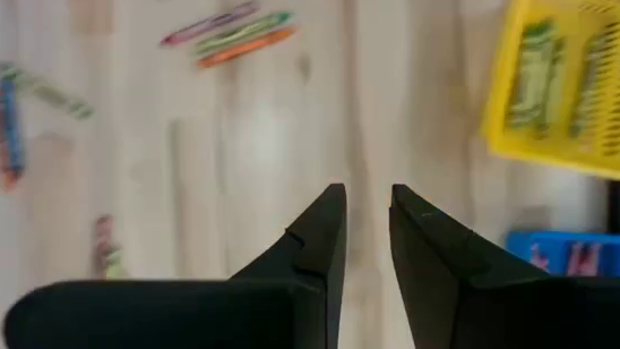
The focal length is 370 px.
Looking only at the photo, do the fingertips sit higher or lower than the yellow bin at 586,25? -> Lower.
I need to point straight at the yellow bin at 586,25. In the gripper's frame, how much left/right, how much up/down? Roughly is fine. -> Right by 21 centimetres, then up by 4 centimetres.
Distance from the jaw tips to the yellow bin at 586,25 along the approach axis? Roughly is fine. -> 25 centimetres.
